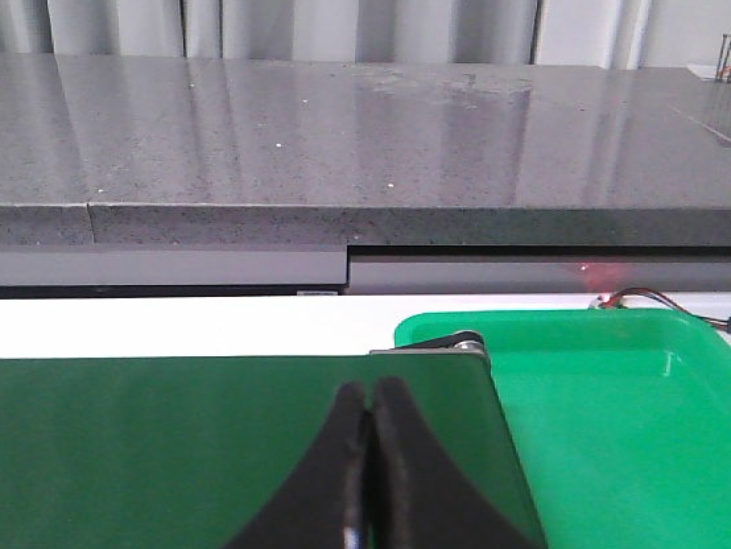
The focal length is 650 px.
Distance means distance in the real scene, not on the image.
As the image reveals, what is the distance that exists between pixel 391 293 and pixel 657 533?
310 mm

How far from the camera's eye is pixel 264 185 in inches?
23.75

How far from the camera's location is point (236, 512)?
0.31 metres

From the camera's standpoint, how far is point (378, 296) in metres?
0.61

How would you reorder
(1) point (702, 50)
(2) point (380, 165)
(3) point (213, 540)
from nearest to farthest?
1. (3) point (213, 540)
2. (2) point (380, 165)
3. (1) point (702, 50)

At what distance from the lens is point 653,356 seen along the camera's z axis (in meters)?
0.54

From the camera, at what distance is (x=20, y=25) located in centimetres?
104.2

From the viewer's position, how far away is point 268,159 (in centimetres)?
66.4

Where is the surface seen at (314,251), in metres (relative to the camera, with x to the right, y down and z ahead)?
(-0.046, -0.021, 0.591)

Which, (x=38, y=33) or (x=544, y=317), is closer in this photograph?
(x=544, y=317)

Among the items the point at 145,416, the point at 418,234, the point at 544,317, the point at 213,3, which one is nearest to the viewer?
the point at 145,416

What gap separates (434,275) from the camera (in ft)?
2.03

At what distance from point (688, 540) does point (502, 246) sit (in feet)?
0.97

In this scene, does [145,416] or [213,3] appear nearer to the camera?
[145,416]

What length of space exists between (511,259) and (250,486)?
0.36m

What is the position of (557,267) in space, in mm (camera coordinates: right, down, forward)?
(182, -7, 616)

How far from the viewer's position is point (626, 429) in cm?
46.5

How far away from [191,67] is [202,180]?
47.1 centimetres

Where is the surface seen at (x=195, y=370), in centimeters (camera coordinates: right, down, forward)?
(-10.5, 5.9, 40.5)

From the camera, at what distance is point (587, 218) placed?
585 millimetres

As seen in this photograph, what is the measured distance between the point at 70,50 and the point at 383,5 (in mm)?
518

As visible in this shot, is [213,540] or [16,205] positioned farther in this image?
[16,205]

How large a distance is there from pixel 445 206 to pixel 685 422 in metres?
0.25
